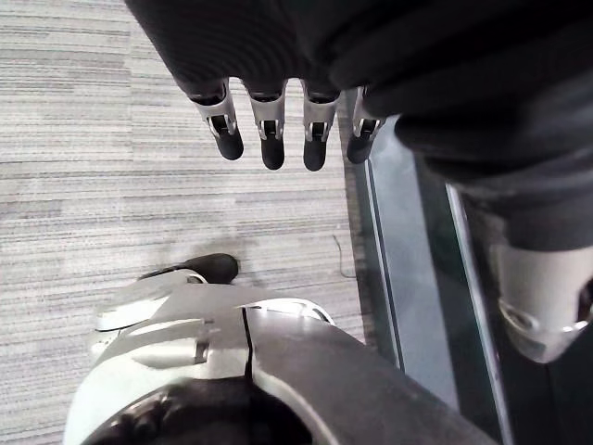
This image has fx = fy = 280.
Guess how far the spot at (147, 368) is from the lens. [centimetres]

11.4 cm.

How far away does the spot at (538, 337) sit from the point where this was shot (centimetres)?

8.7 cm.

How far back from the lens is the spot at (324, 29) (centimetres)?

5.7 cm.

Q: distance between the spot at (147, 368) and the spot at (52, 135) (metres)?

0.635 m.

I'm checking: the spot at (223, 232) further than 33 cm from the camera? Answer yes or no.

Yes.

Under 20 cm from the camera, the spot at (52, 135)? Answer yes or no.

No.

